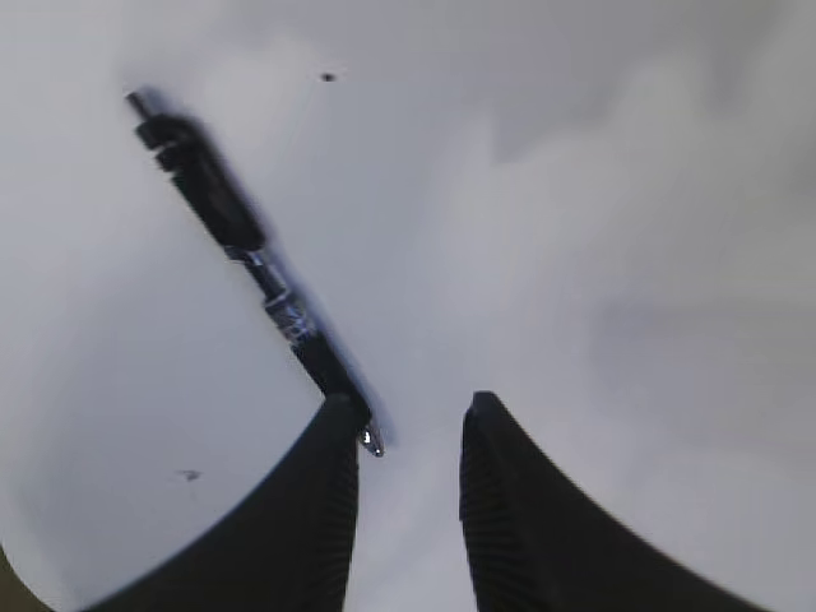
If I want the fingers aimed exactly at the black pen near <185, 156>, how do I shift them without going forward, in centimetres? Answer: 6.5 cm to the left, 2.9 cm up
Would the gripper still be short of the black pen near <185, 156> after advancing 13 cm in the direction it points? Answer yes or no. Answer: No
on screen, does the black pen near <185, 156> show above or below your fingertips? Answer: Above
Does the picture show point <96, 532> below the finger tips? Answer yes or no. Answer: Yes
